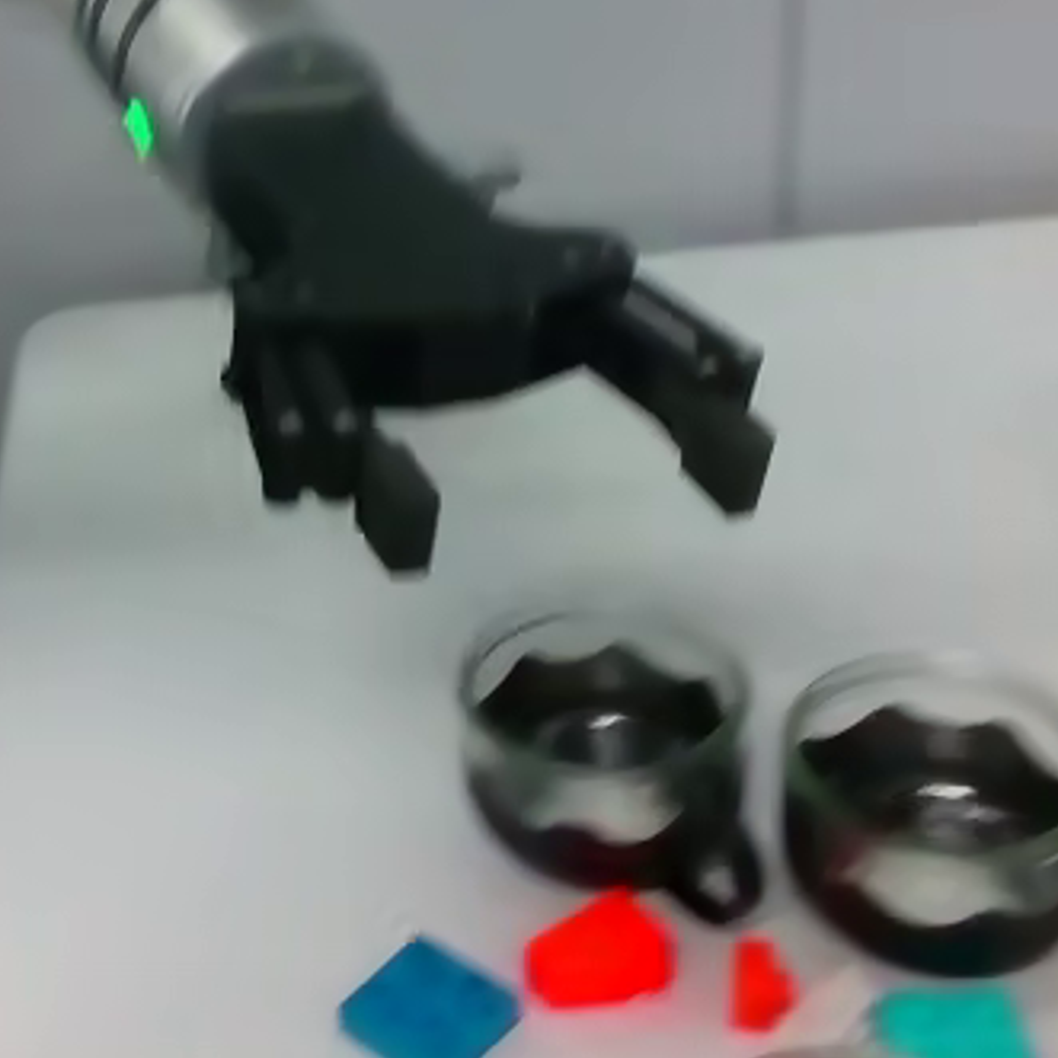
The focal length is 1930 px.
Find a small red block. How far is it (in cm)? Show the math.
Location: (605, 954)
Opposite edges: (527, 972), (669, 933)
Apparent span = √((669 - 527)² + (972 - 933)²) = 147 px
Actual span ≈ 3.7 cm
Distance = focal length · actual span / apparent span = 1930 · 3.7 / 147 = 48.6 cm
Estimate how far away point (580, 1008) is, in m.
0.479
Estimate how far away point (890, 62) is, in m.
0.825
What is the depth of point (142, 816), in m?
0.552
